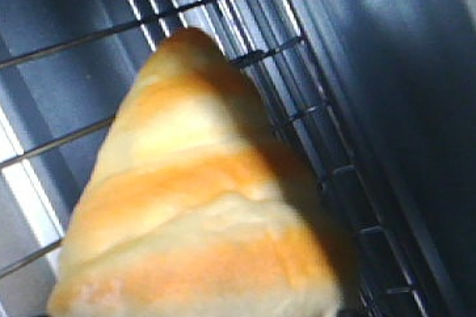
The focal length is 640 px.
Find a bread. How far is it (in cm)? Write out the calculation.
Position in the image: (205, 275)
Endpoints: (61, 265), (350, 283)
Span in the image = √((350 − 61)² + (283 − 265)²) = 290 px
Actual span ≈ 6.3 cm
Depth = focal length × actual span ÷ span in the image = 640 × 6.3 ÷ 290 = 13.9 cm
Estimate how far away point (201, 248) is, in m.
0.13
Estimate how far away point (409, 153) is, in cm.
30.2
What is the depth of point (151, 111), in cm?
15.5
